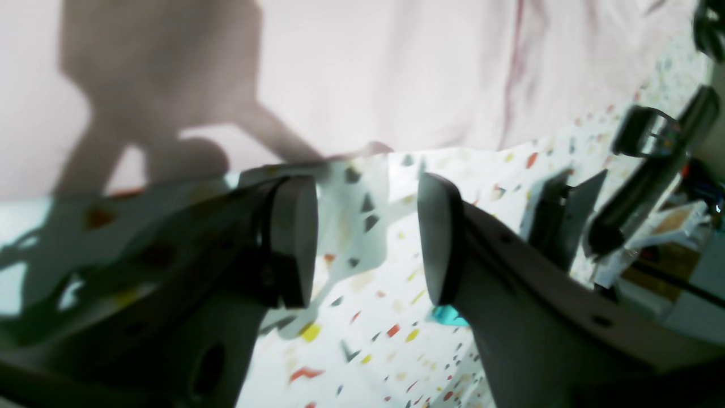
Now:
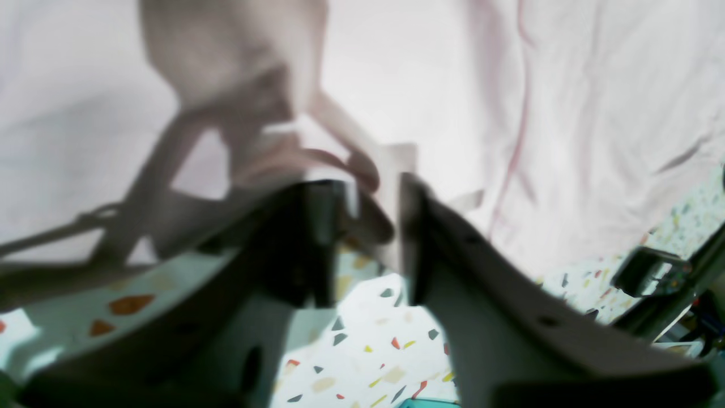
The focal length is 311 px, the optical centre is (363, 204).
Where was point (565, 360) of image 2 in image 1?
on the gripper
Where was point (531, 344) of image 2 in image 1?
on the gripper
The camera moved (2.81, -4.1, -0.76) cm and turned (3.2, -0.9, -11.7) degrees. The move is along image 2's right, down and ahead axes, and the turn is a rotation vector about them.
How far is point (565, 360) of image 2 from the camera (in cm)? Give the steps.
In image 1: it moves with the camera, so can't triangulate
Estimated depth ≈ 4.8 cm
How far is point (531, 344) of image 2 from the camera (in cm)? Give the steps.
In image 1: it moves with the camera, so can't triangulate
Estimated depth ≈ 5.2 cm
